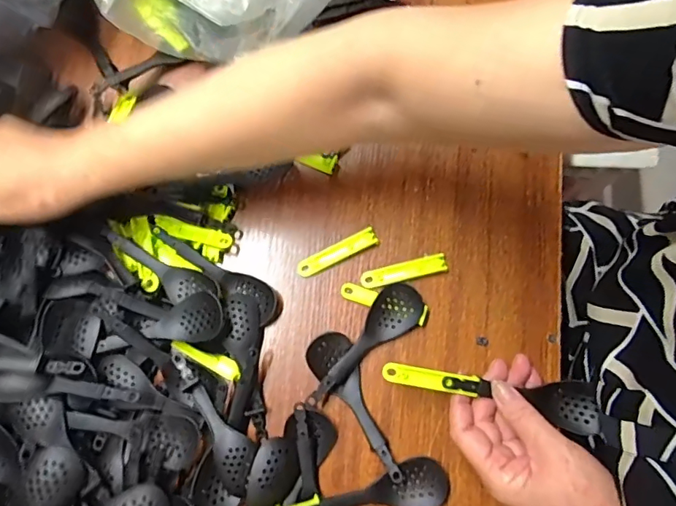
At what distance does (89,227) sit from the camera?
433mm

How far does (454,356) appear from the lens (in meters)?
0.420

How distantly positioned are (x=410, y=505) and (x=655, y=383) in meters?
0.214

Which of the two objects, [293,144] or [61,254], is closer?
[293,144]

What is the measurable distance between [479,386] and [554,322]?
0.098m

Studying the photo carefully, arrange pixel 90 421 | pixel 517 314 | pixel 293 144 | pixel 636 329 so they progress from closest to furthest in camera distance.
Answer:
pixel 636 329 < pixel 293 144 < pixel 90 421 < pixel 517 314

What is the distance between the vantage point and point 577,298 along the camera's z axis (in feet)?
1.671

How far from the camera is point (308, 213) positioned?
17.98 inches

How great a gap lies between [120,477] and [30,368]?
11.2 centimetres

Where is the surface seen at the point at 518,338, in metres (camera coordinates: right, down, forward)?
(0.157, 0.075, 0.423)

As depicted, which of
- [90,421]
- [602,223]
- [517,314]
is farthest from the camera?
[602,223]

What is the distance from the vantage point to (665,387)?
26.2cm

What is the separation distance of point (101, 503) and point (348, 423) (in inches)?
7.95

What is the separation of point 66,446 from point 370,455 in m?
0.241

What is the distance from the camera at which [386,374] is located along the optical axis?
1.269 feet

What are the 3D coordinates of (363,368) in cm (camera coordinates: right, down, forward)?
(2.2, 10.0, 41.9)

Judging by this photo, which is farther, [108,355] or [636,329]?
[108,355]

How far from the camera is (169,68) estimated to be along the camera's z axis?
482mm

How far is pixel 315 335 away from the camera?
429 millimetres

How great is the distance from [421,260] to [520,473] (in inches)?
7.14

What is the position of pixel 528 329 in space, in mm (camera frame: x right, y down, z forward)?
(167, 67, 425)

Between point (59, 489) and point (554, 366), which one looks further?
point (554, 366)

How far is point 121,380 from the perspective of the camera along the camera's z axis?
0.396m
